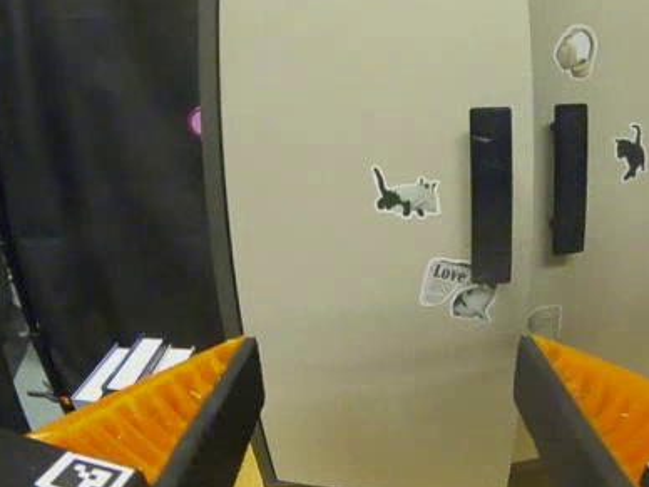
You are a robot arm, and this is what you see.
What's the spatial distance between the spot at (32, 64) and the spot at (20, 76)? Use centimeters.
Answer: 2.8 cm.
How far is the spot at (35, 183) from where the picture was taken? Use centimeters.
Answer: 74.1 cm.
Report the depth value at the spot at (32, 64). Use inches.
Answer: 27.0 in.
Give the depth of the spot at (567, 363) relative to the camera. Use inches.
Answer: 5.6 in.
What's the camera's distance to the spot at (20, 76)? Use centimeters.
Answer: 68.1 cm.
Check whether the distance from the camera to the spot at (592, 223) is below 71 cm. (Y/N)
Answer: Y.
